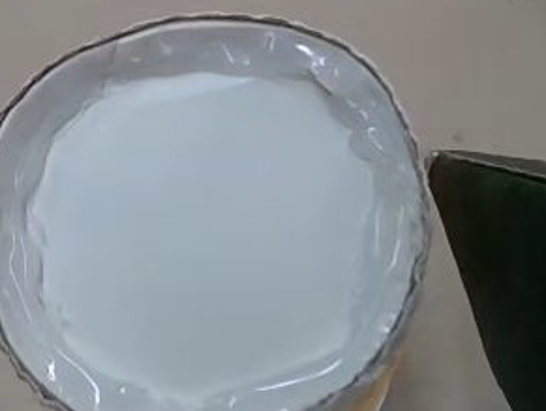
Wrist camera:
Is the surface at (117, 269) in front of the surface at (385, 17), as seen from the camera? Yes.
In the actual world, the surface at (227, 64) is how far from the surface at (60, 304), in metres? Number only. 0.037
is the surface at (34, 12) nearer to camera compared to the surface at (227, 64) No.
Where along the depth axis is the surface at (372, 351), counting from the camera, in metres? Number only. 0.083
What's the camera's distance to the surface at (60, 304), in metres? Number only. 0.083
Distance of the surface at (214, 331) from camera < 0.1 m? Yes.
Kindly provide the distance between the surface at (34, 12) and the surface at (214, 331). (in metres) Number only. 0.135
